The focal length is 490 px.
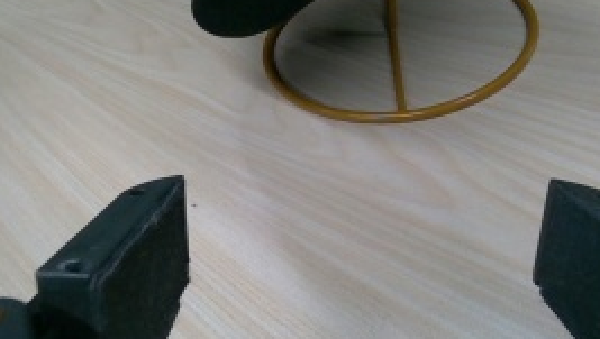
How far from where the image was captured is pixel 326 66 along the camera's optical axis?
0.284 meters

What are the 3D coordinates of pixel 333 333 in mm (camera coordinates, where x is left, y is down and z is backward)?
(-12, 59, -176)

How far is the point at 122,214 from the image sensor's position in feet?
0.267

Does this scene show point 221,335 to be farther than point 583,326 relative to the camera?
Yes

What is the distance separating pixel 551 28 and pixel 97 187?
0.853ft

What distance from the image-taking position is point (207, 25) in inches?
8.52

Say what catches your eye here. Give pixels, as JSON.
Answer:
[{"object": "gold wire stand", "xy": [401, 39]}]

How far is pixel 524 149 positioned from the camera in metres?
0.213

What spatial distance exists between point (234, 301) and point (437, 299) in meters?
0.077

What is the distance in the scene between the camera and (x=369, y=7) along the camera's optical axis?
1.039 feet

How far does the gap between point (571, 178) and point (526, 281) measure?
2.13 inches

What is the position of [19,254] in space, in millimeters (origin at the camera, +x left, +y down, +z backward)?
(133, 41, -235)

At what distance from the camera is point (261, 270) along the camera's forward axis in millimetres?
200

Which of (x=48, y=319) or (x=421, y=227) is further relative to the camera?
(x=421, y=227)

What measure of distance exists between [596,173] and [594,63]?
7.4 centimetres

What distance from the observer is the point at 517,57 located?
0.254 metres

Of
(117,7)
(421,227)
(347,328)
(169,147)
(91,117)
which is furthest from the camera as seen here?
(117,7)

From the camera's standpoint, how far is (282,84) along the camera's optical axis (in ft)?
0.902
